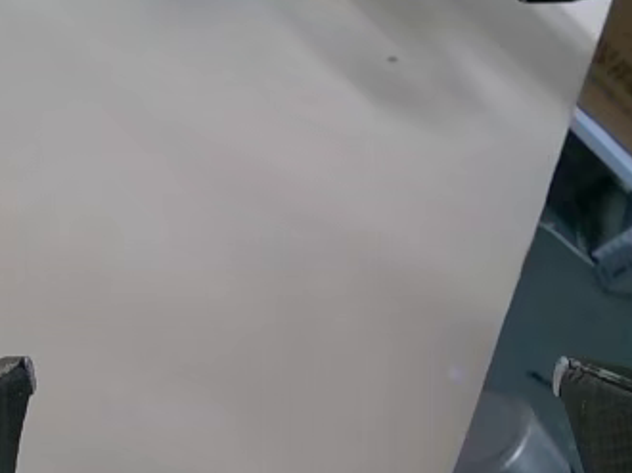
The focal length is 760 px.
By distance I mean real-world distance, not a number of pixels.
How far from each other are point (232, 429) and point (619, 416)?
0.083 m

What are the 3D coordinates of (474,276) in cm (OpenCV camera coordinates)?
(4.7, 1.3, 23.4)

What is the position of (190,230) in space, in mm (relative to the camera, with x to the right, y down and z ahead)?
(-29, -1, 176)

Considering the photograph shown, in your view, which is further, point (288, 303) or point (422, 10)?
point (422, 10)

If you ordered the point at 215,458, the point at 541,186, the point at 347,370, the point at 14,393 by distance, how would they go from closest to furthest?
the point at 14,393, the point at 215,458, the point at 347,370, the point at 541,186

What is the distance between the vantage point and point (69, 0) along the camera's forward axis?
0.634 feet

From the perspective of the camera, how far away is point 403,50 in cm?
28.0

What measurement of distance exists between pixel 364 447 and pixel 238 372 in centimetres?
3.5

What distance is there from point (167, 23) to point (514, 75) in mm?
165

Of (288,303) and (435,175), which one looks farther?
(435,175)

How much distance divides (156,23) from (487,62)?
0.154 m

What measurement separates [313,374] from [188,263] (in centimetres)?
3.9

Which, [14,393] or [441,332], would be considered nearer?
[14,393]

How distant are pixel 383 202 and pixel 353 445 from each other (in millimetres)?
81

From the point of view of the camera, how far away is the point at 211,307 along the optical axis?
0.167 m

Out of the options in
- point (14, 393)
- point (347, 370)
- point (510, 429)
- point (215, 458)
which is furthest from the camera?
point (510, 429)

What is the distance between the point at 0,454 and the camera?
0.082 metres

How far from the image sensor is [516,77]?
324mm

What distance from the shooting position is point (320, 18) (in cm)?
25.9

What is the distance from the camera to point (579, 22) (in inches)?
16.05

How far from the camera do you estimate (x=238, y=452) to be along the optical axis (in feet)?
0.490

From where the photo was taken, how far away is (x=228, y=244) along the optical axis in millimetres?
181

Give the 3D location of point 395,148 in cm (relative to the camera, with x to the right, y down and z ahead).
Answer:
(2.4, -2.7, 24.5)
